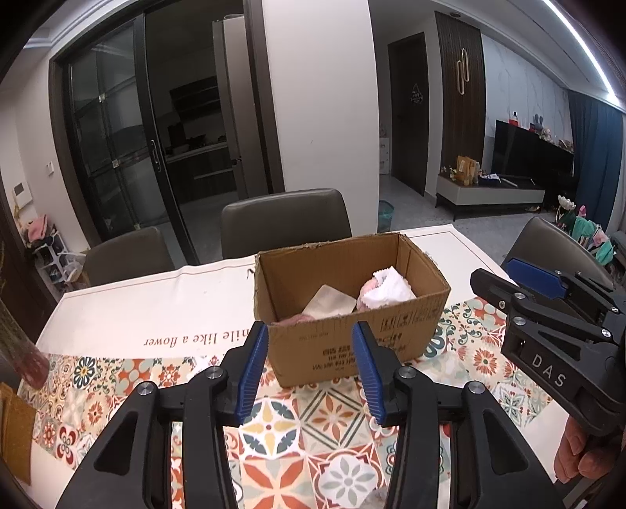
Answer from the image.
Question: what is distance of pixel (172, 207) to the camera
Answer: 1.348 metres.

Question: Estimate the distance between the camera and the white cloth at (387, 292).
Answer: 0.325 metres.

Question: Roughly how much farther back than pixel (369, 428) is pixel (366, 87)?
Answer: 0.770 metres.

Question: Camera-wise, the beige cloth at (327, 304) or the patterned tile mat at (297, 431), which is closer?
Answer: The patterned tile mat.

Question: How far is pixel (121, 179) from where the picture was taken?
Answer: 1.158 metres.

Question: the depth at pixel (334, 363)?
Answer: 0.294 metres.

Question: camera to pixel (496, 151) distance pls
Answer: 1.928 metres.

